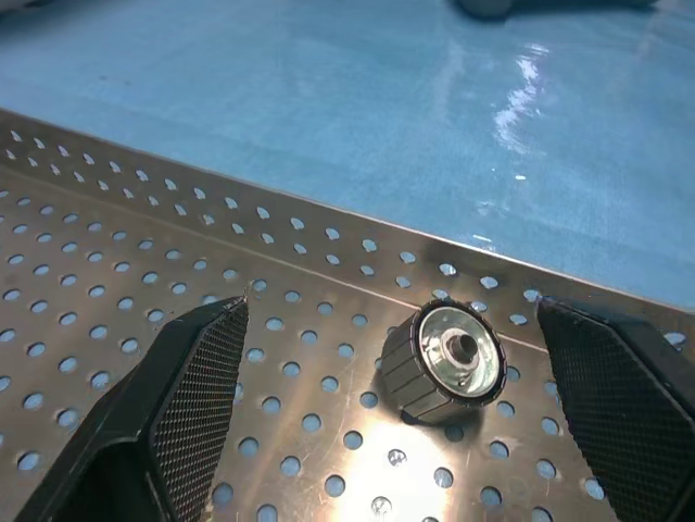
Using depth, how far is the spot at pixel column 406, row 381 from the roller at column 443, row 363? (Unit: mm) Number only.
14
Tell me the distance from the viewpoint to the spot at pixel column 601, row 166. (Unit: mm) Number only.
243
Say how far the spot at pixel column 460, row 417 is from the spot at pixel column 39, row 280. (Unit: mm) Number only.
180
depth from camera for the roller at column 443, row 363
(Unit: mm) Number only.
131
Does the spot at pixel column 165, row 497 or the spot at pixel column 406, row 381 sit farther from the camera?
spot at pixel column 406, row 381
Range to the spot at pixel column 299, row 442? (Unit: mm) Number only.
145
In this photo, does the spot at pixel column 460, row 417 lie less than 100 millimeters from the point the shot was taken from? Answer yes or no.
no
